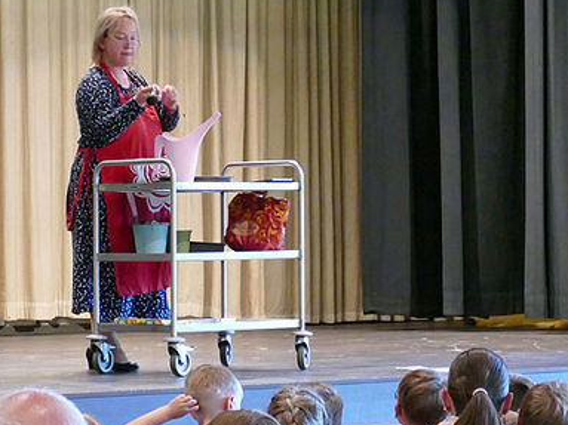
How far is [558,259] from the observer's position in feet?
26.7

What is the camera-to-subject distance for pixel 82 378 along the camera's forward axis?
5520mm

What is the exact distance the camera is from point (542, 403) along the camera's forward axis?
3.43 meters

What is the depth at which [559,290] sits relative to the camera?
815 centimetres

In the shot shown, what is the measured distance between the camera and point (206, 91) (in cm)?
902

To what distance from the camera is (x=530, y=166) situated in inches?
324

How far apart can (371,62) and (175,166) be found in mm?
3497

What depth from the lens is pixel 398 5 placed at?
880 centimetres

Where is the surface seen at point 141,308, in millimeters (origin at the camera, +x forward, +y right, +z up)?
(6014, -553, -374)

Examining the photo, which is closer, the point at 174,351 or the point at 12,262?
the point at 174,351

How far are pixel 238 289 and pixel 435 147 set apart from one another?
1.43 metres

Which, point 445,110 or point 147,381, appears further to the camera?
point 445,110

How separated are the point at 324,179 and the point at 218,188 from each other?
12.6 feet

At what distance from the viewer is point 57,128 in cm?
852

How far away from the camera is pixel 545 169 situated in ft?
27.2

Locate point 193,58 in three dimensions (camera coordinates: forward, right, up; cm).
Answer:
(897, -53, 90)

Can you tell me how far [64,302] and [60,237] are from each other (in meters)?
0.36

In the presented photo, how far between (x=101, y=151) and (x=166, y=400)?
48.1 inches

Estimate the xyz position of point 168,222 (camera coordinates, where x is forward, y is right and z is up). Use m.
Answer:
(5.87, -0.44, -0.04)

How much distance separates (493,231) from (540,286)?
1.40 ft
